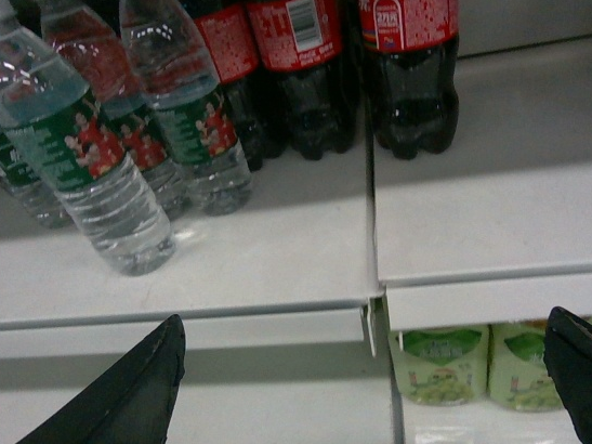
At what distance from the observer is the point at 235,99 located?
0.409 meters

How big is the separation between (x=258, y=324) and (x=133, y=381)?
10.05 inches

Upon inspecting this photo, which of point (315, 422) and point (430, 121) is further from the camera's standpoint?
point (315, 422)

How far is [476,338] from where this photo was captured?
0.394 meters

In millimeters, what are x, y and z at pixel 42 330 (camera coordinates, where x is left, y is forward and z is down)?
(209, 368, 90)

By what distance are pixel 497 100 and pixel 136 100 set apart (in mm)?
355

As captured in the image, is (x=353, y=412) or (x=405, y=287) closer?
(x=405, y=287)

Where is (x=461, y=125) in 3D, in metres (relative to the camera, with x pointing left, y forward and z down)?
(-0.167, 0.430, -0.098)

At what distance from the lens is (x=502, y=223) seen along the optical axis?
314 millimetres

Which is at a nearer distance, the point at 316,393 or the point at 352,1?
the point at 352,1

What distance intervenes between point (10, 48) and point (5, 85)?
0.023m

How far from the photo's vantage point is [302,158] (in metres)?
0.465

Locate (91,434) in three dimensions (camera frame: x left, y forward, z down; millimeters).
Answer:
(31, 66, 32)

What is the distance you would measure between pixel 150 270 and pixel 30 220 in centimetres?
21.6

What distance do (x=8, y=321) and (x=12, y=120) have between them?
0.185m

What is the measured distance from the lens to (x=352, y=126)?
0.443 m

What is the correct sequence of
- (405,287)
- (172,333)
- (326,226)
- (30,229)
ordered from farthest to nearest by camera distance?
(30,229), (326,226), (405,287), (172,333)

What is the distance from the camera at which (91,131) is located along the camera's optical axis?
30.6cm

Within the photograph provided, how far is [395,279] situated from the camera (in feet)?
0.969

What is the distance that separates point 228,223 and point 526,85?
13.77 inches

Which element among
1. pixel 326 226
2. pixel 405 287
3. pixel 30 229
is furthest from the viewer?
pixel 30 229

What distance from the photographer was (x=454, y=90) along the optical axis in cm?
38.3

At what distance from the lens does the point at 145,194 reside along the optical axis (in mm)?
355
